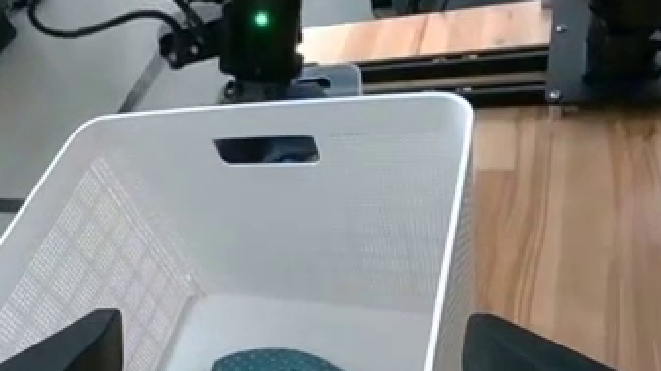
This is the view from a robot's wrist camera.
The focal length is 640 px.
Ranking the surface at [120, 209] and the surface at [116, 101] by distance from the camera, which comes out farther? Answer in a sentence.
Of the pair the surface at [120, 209] and the surface at [116, 101], the one farther out is the surface at [116, 101].
how far is the surface at [120, 209] from the surface at [377, 158] in real life
Answer in a sentence.
The actual distance between the surface at [377, 158] and the surface at [120, 209] is close to 22cm.
Farther one, the surface at [61, 299] or the surface at [579, 224]? Answer in a sentence.
Comparing the surface at [61, 299] with the surface at [579, 224], the object at greater depth is the surface at [579, 224].
Depth check: which is nearer the camera, the surface at [324, 16] or the surface at [377, 158]? Answer in a sentence.
Of the surface at [324, 16] and the surface at [377, 158], nearest the camera position is the surface at [377, 158].
